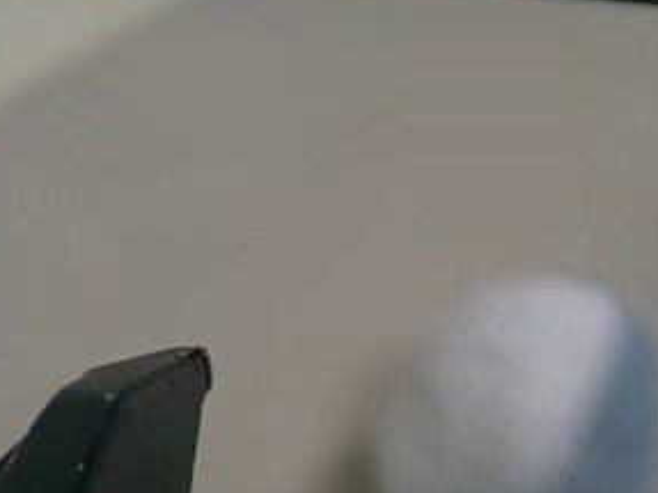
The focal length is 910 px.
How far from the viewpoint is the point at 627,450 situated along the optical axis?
0.215 metres

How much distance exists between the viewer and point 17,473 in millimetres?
70

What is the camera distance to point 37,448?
73mm

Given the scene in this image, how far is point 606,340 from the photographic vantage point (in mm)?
224

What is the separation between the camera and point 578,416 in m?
0.209

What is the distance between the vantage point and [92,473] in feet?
0.229
